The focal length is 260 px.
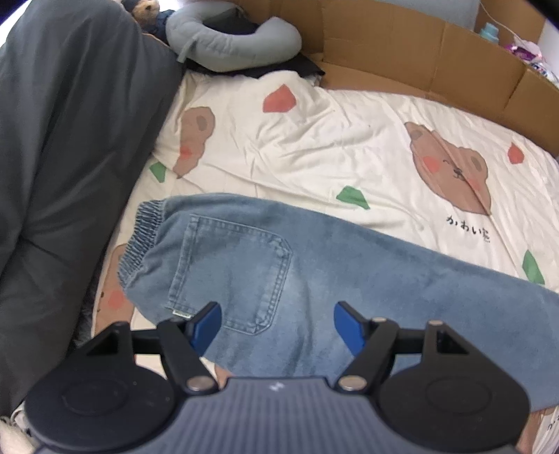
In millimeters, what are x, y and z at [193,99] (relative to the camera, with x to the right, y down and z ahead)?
(-171, -304, 450)

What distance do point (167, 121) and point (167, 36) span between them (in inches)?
7.60

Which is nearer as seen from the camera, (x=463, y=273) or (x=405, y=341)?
(x=405, y=341)

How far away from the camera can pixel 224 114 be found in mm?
443

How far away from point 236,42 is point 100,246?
0.47m

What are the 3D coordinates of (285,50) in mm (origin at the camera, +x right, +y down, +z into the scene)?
(14, -401, 417)

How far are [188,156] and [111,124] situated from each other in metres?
0.17

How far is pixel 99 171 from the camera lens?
36.6 centimetres

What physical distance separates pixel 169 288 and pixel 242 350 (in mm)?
136

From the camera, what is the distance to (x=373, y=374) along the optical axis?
0.06m

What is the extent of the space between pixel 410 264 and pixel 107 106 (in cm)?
54.9

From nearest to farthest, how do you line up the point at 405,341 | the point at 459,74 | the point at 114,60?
1. the point at 405,341
2. the point at 114,60
3. the point at 459,74

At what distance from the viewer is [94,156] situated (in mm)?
348

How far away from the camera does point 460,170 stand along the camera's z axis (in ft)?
1.27

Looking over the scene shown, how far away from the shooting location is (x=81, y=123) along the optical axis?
0.990ft

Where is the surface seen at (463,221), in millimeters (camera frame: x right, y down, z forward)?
(313, -48, 363)

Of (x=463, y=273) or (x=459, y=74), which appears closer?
(x=463, y=273)

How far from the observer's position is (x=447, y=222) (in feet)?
1.20

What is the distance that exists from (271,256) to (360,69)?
1.860 ft

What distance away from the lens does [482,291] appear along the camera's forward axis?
0.32 meters

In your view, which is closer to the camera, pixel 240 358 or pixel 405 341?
pixel 405 341

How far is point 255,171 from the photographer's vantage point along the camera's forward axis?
431mm

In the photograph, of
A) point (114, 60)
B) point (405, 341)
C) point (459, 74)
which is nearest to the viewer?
point (405, 341)
